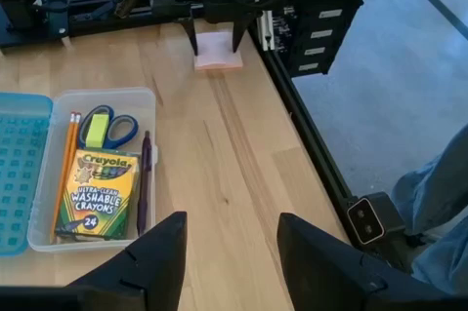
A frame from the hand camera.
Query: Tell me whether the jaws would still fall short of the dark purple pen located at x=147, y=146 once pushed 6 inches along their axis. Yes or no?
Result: Yes.
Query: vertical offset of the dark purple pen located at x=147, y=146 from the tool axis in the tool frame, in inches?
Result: Down by 1.9 inches.
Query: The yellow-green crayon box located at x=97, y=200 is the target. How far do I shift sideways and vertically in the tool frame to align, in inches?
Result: Left by 5.1 inches, down by 3.5 inches.
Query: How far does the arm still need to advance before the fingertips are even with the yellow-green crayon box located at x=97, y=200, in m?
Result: 0.216 meters.
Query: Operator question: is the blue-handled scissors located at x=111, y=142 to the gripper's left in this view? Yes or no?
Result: Yes.
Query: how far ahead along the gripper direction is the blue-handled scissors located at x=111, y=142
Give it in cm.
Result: 30.4 centimeters.
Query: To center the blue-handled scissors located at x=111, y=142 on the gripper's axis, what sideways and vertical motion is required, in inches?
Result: Left by 5.2 inches, down by 1.9 inches.
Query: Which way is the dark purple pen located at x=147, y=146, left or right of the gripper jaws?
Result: Left.
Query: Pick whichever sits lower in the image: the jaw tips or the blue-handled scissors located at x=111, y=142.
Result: The jaw tips.
